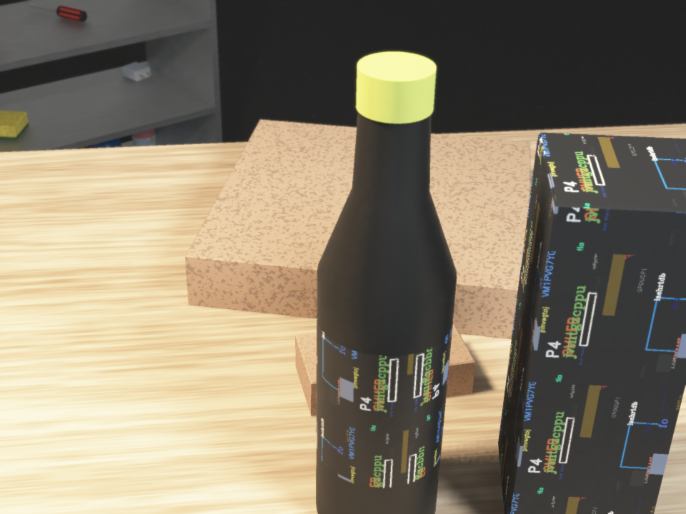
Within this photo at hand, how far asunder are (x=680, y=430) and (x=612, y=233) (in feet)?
0.69

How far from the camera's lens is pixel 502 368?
609mm

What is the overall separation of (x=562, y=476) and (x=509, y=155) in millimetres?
343

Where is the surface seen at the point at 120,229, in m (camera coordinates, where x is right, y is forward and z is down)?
(-0.160, 0.738, -0.020)

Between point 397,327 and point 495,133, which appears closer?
point 397,327

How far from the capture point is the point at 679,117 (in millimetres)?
2540

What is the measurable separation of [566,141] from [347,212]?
0.10 m

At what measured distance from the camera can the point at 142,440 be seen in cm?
55.1

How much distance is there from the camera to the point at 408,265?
16.27 inches

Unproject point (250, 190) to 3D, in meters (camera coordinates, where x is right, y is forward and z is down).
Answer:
(-0.064, 0.712, -0.046)

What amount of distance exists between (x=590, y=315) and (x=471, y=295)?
0.20m

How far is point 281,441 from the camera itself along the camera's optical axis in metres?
0.55

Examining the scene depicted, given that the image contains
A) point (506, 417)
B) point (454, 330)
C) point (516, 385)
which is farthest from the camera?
point (454, 330)

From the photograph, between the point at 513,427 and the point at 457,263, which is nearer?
the point at 513,427

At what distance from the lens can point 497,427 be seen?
1.850ft

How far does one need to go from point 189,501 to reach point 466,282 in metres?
0.21

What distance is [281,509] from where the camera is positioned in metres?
0.51

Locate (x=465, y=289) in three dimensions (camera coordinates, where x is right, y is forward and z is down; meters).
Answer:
(0.074, 0.619, 0.020)

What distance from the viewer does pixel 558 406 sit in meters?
0.45

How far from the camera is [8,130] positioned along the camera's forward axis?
75.33 inches

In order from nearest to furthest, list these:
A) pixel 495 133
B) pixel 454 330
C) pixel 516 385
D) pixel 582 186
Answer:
pixel 582 186
pixel 516 385
pixel 454 330
pixel 495 133

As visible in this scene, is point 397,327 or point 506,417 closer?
point 397,327

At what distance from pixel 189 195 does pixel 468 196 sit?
0.707 feet
